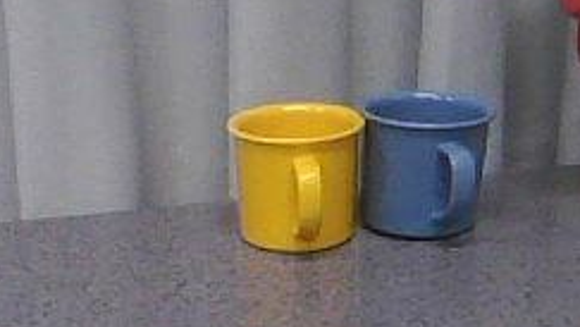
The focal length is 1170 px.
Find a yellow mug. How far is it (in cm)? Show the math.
Location: (297, 146)
Edge pixels: (239, 177), (356, 177)
Apparent size = 356 − 239 = 117 px
Real size ≈ 6.5 cm
Depth = focal length × real size ÷ apparent size = 1170 × 6.5 ÷ 117 = 65.0 cm
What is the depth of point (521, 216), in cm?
69.6
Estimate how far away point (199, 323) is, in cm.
58.3
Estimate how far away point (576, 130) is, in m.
0.777
